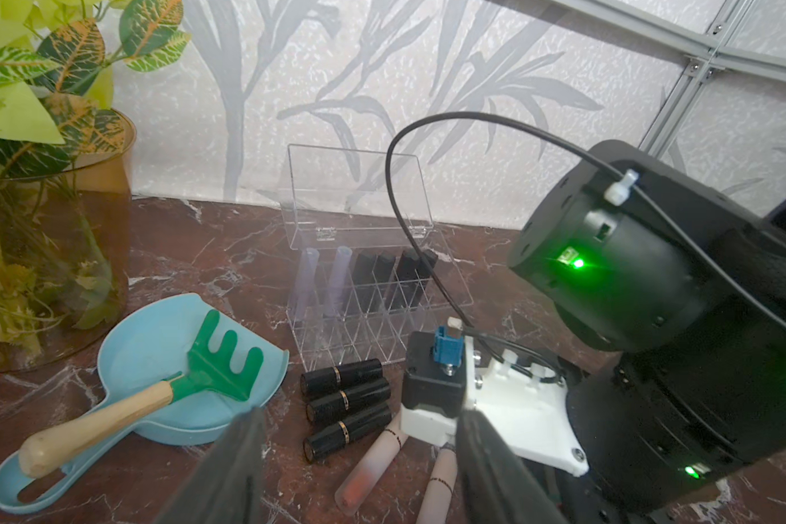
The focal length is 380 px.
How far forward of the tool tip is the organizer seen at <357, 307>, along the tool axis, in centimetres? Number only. 27.1
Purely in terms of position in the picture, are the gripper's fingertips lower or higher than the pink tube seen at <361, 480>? higher
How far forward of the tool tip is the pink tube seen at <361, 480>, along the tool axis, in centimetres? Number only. 10.9
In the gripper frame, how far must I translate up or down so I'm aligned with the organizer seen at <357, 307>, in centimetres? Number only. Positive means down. 18.8
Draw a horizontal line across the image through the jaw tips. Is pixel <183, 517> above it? no
